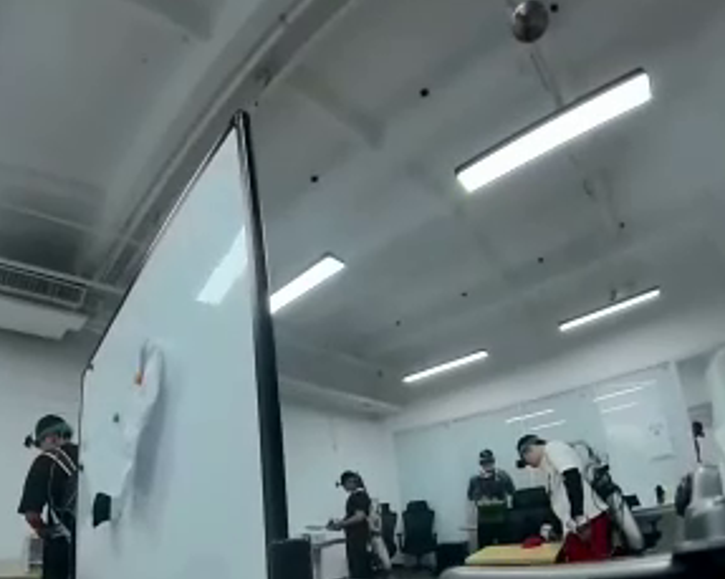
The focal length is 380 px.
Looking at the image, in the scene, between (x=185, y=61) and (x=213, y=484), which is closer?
(x=213, y=484)

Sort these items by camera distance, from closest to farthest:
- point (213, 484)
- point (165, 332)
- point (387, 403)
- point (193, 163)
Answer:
point (213, 484), point (165, 332), point (193, 163), point (387, 403)

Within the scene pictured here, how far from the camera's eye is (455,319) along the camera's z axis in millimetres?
5765

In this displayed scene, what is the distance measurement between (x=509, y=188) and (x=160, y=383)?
374.9 cm

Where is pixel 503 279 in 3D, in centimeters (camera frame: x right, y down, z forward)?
(174.9, -16.8, 506.1)

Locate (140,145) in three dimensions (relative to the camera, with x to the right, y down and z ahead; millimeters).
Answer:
(-1322, -1013, 2229)

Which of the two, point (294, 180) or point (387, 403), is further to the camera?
point (387, 403)

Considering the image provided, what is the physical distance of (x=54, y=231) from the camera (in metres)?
2.493

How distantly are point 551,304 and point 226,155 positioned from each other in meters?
6.029

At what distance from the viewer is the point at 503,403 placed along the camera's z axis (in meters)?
5.646

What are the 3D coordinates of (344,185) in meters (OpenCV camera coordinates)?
(-0.123, -0.847, 3.300)

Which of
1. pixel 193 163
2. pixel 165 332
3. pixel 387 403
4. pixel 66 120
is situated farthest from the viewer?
pixel 387 403

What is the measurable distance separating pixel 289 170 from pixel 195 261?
2672mm

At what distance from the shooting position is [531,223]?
4213mm

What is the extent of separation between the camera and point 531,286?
528.9 centimetres

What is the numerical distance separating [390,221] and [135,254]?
2302 millimetres

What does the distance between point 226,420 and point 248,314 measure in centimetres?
11.3

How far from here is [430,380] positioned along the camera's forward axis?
248.48 inches

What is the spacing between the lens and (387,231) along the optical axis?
3900mm

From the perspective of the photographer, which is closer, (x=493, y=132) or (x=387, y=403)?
(x=493, y=132)

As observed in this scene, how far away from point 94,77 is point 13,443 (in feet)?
9.491

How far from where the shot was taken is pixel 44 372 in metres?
2.622

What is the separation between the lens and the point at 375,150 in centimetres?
307.0
